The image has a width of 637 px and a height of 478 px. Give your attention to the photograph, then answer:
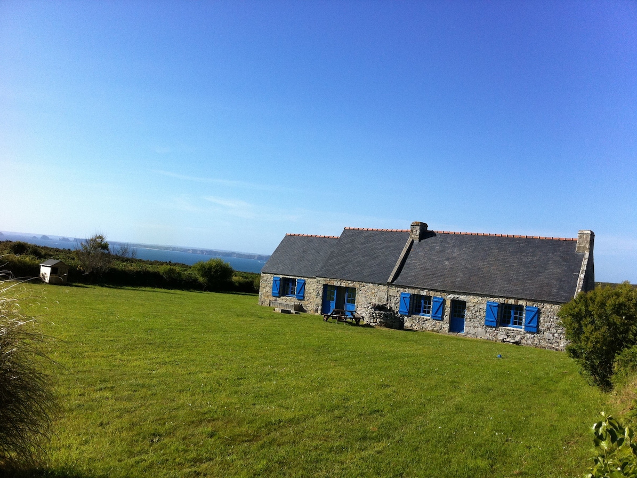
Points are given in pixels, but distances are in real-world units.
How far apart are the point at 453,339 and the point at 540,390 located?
31.2ft

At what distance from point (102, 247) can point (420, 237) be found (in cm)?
2219

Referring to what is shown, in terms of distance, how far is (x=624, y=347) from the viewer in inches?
377

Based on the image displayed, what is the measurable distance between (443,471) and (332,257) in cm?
2213

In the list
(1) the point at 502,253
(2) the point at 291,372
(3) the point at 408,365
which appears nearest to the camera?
(2) the point at 291,372

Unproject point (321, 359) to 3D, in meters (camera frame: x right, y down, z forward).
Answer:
(0.07, 3.32, 12.03)

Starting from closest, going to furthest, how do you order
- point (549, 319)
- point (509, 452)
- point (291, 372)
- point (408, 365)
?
point (509, 452) → point (291, 372) → point (408, 365) → point (549, 319)

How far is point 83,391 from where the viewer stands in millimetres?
7536

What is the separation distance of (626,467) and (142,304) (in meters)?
21.5

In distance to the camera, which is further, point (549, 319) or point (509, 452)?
point (549, 319)

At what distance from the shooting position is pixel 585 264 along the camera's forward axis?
66.4ft

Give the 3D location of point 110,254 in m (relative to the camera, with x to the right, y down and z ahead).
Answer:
(-15.35, 1.17, 32.27)

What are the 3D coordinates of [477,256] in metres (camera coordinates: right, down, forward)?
(8.51, 0.96, 23.39)

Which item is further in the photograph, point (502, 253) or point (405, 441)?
point (502, 253)

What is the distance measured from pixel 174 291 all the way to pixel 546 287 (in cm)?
2450

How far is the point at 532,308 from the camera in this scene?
777 inches

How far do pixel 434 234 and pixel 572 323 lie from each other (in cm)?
1556

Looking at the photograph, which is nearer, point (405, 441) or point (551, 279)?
point (405, 441)

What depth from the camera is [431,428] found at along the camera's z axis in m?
7.22

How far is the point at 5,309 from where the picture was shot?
4608 millimetres

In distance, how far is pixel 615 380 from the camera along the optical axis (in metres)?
8.75

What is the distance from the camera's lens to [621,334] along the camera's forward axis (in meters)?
9.71

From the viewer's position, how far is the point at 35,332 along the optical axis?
17.2 ft
